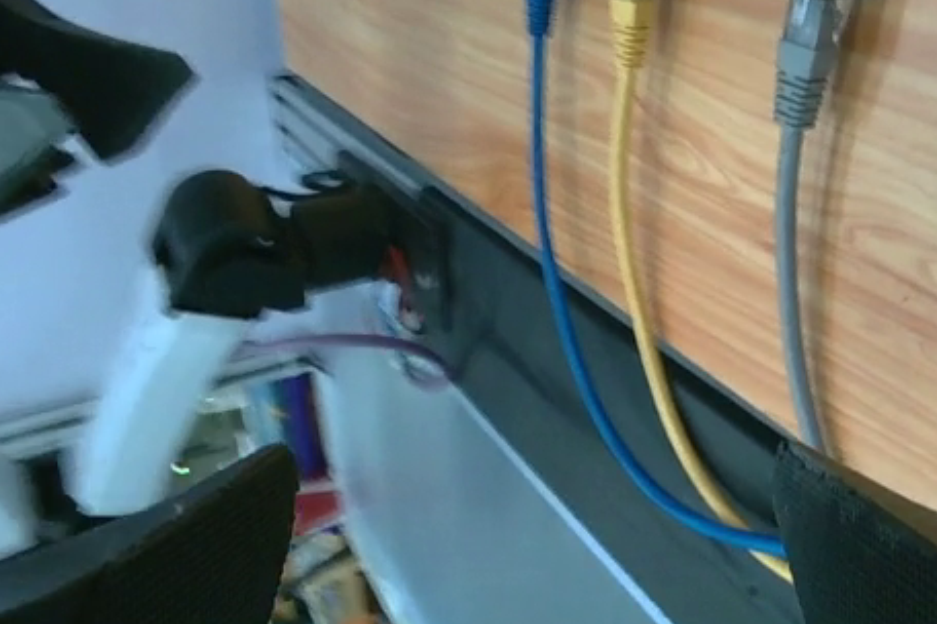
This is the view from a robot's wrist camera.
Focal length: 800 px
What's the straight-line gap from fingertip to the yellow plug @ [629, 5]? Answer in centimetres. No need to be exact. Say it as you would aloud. seventeen centimetres
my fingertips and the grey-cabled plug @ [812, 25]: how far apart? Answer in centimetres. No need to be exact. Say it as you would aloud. thirteen centimetres
